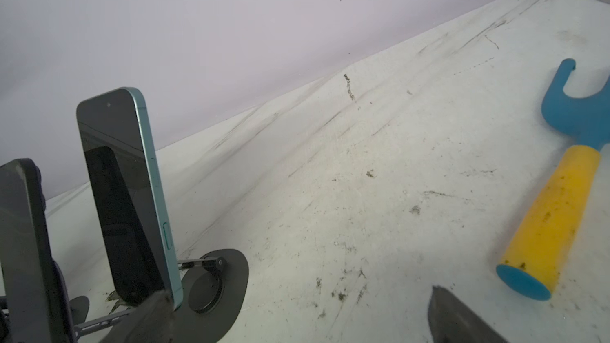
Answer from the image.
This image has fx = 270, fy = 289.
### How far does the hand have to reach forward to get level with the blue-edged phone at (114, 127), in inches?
4.3 in

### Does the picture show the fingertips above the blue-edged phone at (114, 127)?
no

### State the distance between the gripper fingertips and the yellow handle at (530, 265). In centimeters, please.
13.7 cm

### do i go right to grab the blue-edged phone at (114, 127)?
no

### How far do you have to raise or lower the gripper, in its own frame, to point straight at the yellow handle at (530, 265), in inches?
down 1.2 in

